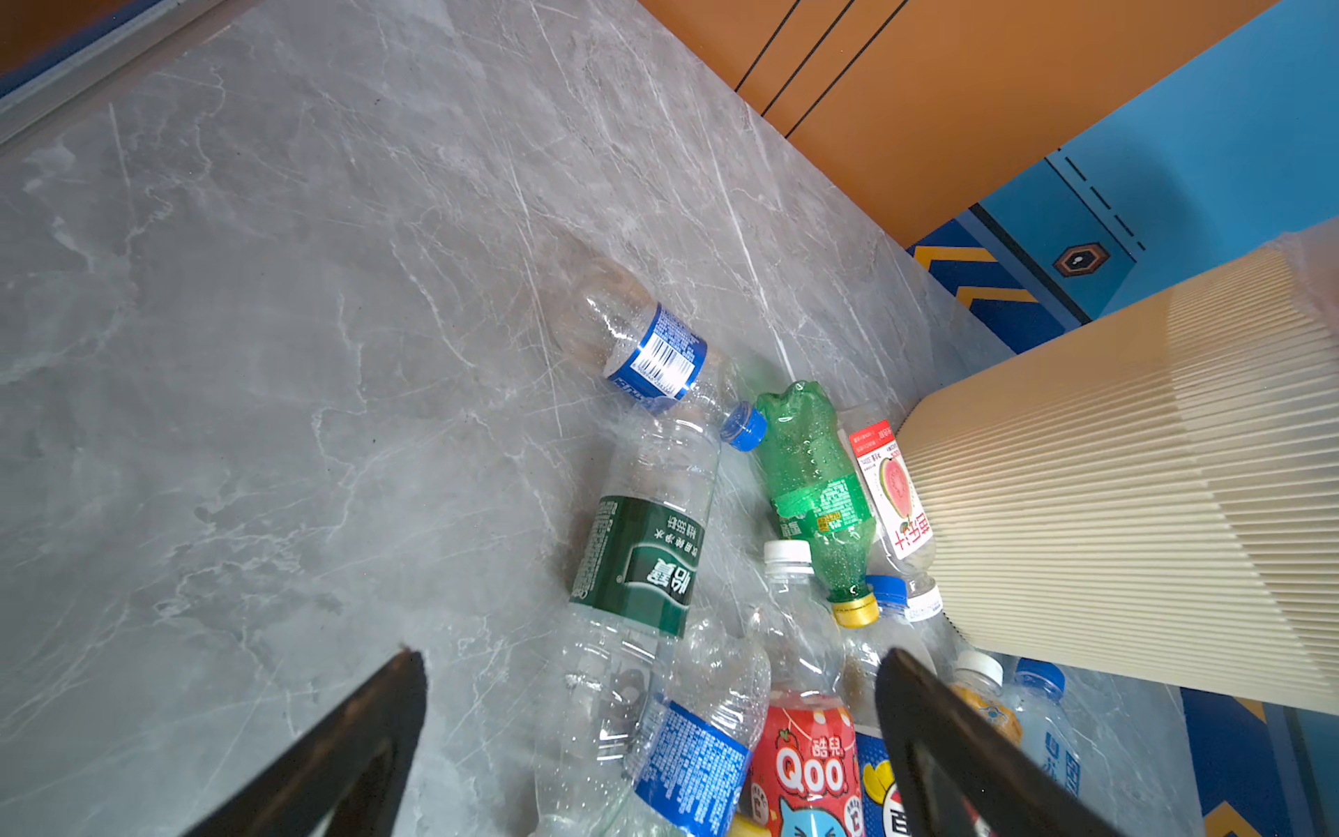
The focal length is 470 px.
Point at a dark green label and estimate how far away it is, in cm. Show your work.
Pixel: (644, 547)
Edge pixels: (587, 544), (694, 578)
Apparent size = √((694 − 587)² + (578 − 544)²) = 112 px
Real size ≈ 5.8 cm
Depth = focal length × real size / apparent size = 470 × 5.8 / 112 = 24.3 cm
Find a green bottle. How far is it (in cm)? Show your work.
Pixel: (811, 475)
Edge pixels: (780, 522), (862, 492)
Apparent size = √((862 − 780)² + (522 − 492)²) = 87 px
Real size ≈ 5.8 cm
Depth = focal length × real size / apparent size = 470 × 5.8 / 87 = 31.3 cm
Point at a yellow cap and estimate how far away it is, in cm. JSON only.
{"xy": [858, 614], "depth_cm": 31.8}
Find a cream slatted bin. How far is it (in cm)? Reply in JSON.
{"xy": [1127, 469], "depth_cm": 27.5}
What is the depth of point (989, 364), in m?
0.590
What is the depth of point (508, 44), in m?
0.367
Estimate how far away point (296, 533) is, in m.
0.223
